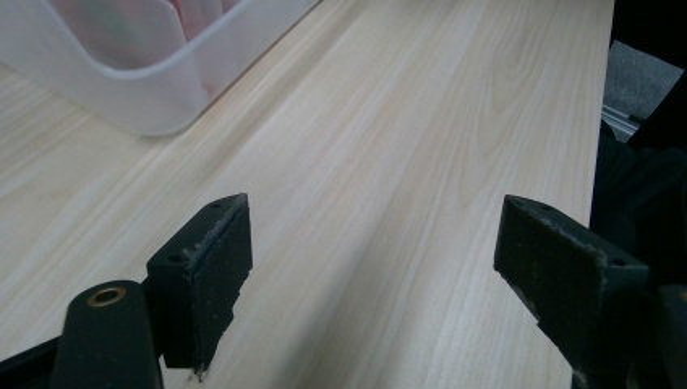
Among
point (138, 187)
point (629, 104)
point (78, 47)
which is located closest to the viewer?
point (78, 47)

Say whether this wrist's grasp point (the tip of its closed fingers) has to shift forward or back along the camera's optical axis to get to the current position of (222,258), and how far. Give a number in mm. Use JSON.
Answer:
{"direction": "back", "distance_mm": 35}

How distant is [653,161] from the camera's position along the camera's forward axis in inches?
11.72

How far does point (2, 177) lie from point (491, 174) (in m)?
0.25

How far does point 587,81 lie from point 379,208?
203mm

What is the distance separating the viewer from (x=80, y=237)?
0.502ft

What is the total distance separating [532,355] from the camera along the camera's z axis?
0.16 m

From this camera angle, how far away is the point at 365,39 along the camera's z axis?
0.25 metres

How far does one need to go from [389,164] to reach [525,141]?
94 millimetres

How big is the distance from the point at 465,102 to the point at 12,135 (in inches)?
9.92

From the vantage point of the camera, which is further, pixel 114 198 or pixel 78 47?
pixel 114 198

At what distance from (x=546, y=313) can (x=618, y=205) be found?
0.882ft

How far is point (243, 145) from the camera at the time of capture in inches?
7.45

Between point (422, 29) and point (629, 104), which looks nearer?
point (422, 29)

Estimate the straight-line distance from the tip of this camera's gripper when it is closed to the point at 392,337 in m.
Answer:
0.07

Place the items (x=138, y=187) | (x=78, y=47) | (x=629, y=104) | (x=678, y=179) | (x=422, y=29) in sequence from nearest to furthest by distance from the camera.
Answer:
(x=78, y=47)
(x=138, y=187)
(x=422, y=29)
(x=678, y=179)
(x=629, y=104)

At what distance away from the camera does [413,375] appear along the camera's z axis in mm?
146

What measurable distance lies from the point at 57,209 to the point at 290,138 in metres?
0.11

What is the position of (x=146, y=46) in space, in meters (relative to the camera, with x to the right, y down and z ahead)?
(-0.094, -0.071, 0.167)

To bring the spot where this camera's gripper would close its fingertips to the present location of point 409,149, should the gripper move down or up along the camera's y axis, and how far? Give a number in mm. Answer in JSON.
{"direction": "up", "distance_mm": 33}

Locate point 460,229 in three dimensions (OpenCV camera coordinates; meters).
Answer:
(0.061, 0.018, 0.184)

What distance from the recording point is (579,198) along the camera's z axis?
0.20 meters

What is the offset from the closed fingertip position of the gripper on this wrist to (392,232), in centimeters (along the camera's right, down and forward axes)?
(1.5, 1.1, 6.3)

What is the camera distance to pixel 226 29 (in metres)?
0.16

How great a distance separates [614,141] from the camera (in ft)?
1.06

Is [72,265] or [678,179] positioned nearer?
[72,265]

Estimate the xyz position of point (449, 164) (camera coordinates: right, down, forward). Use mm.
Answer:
(61, -18, 203)
